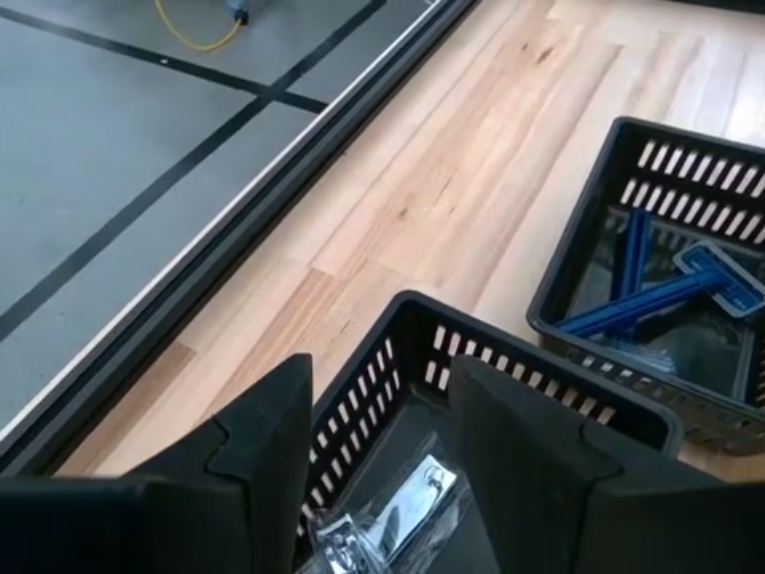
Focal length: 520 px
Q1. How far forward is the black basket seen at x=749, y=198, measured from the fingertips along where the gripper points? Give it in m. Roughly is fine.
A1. About 0.17 m.

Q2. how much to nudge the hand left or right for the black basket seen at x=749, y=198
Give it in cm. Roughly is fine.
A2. Best guess: 21 cm right.

